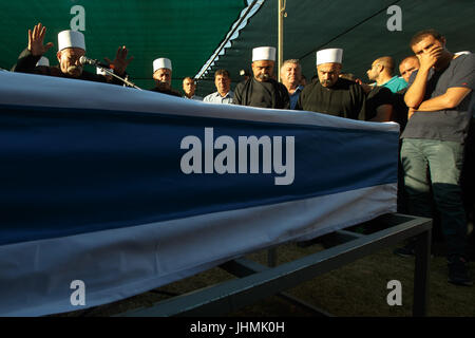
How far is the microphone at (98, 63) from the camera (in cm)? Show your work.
Edge pixels: (80, 59), (112, 68)
Real size parallel to the image plane ~ 17.6 cm
Size in the image = sqrt((112 - 80)**2 + (68 - 59)**2) = 33 px
Focal length ~ 280 px
Depth = focal length * real size / size in the image = 280 * 17.6 / 33 = 149.3 cm
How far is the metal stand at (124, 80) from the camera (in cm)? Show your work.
Edge pixels: (97, 66), (142, 89)
Real size parallel to the image plane ~ 25.3 cm
Size in the image = sqrt((142 - 97)**2 + (89 - 66)**2) = 51 px
Depth = focal length * real size / size in the image = 280 * 25.3 / 51 = 138.9 cm
